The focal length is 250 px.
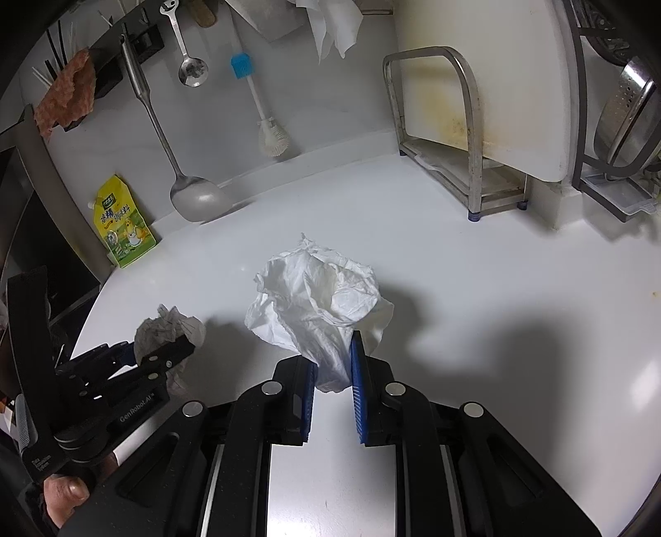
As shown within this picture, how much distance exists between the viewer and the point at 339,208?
0.30 metres

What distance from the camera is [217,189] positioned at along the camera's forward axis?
33.2cm

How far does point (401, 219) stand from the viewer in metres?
0.25

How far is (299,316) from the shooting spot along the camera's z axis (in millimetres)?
115

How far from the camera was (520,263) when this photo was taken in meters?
0.17

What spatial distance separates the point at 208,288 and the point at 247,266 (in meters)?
0.05

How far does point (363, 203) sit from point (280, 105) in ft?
0.69

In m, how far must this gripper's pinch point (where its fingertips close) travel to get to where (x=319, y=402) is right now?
0.04

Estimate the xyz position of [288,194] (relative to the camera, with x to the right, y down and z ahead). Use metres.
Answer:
(-0.067, -0.135, 0.371)

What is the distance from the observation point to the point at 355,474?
111mm

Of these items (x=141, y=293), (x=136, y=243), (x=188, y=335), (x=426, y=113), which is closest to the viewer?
(x=188, y=335)

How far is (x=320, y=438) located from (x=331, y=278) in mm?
95

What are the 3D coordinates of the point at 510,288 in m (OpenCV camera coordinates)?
(0.137, 0.005, 0.161)

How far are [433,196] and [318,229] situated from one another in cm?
14.0

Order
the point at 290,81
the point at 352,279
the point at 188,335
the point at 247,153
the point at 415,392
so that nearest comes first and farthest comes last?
1. the point at 415,392
2. the point at 352,279
3. the point at 188,335
4. the point at 290,81
5. the point at 247,153

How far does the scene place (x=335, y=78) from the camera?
0.29 meters

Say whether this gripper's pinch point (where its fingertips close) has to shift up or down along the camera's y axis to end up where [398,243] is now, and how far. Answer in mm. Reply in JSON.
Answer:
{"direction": "up", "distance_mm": 72}

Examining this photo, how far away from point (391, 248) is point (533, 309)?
13.5 centimetres

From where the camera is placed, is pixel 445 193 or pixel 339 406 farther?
pixel 445 193

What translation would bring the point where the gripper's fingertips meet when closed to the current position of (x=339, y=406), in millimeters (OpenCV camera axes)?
(3, 40, 14)

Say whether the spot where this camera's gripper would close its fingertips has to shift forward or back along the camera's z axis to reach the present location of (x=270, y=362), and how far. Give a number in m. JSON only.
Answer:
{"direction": "forward", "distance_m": 0.049}

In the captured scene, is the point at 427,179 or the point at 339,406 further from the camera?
the point at 427,179

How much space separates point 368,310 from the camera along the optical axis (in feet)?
0.39

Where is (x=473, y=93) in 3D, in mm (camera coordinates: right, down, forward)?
(109, -145, 133)

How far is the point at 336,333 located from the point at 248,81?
0.37 metres

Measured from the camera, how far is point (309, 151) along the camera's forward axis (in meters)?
0.37
